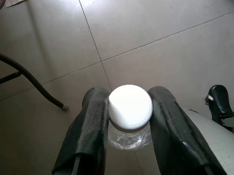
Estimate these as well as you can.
which farther the spot at pixel column 226, row 6 or the spot at pixel column 38, row 35: the spot at pixel column 38, row 35
point-to-point distance the spot at pixel column 189, row 56–the spot at pixel column 223, row 34: 5.9 inches
the spot at pixel column 103, row 168 z-depth: 2.5 inches
